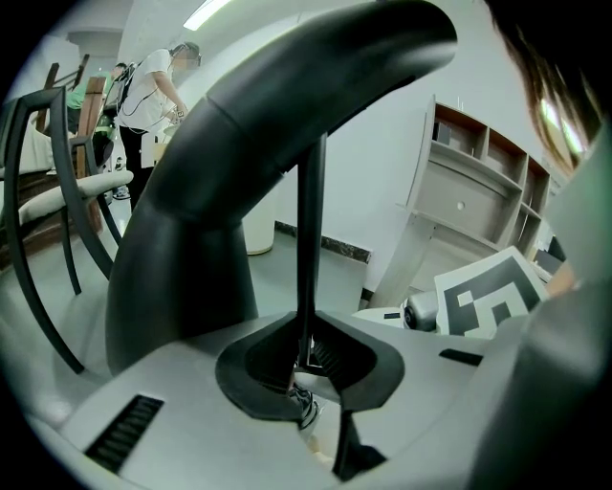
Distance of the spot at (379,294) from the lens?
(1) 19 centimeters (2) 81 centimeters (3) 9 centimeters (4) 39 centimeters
(2)
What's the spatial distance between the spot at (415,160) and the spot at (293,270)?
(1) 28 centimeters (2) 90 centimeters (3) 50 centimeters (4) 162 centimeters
(2)
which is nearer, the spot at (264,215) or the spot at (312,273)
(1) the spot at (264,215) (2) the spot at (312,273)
(2)
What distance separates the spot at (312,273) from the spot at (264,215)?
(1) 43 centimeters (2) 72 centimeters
(2)
